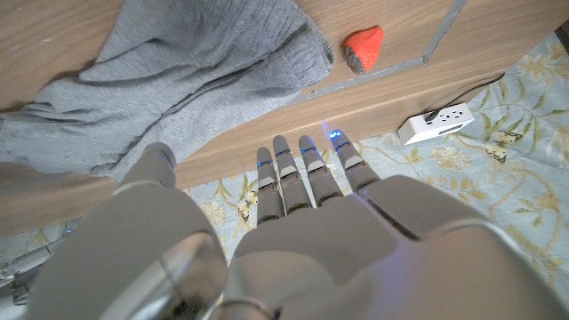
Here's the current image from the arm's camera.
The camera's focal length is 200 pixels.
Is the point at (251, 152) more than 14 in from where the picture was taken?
yes

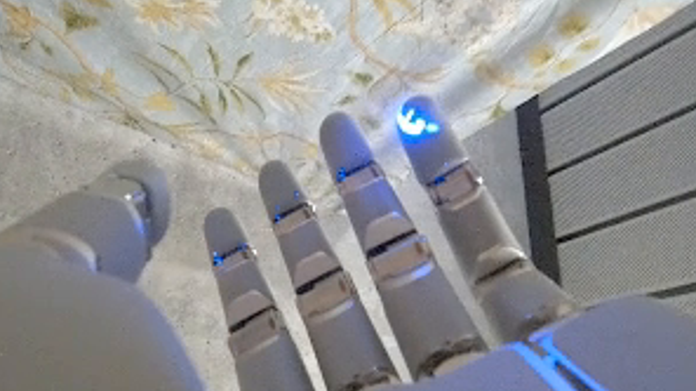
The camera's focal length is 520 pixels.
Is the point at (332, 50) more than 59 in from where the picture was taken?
no

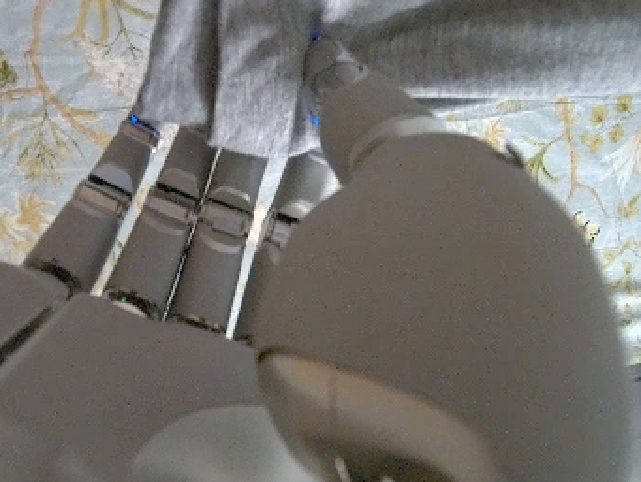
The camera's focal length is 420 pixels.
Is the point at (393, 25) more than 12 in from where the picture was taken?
no

